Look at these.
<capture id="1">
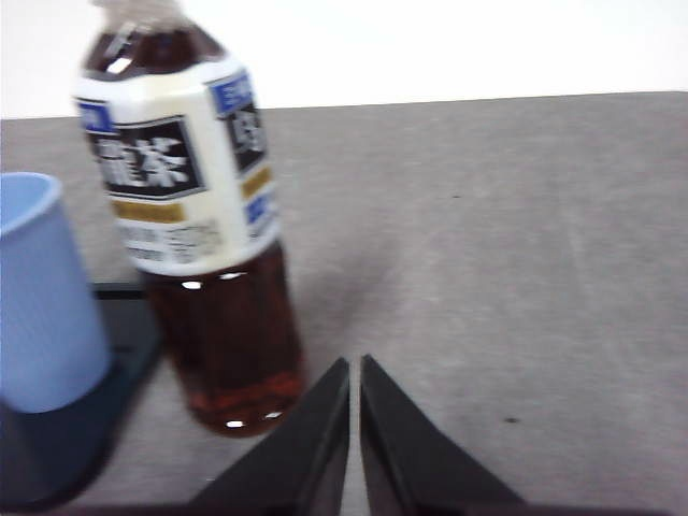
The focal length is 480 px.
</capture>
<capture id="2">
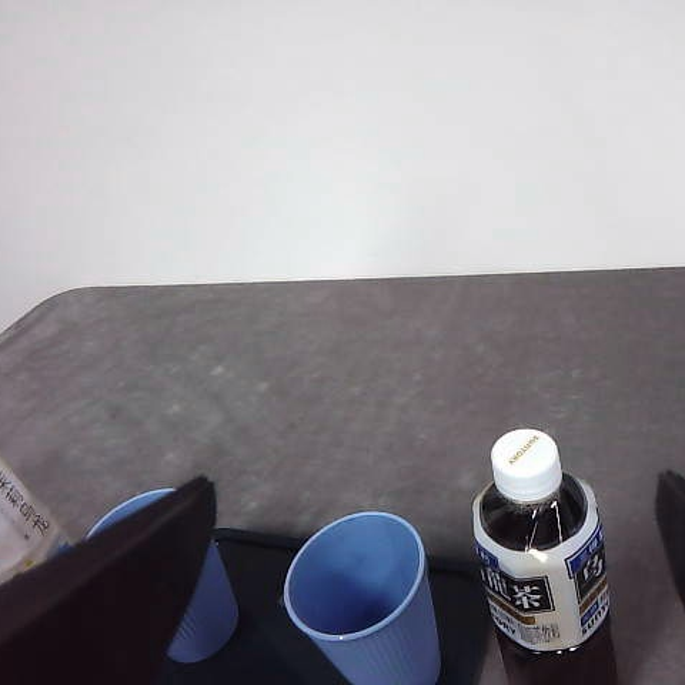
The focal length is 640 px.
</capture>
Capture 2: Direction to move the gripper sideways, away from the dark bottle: left.
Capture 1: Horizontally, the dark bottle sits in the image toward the left.
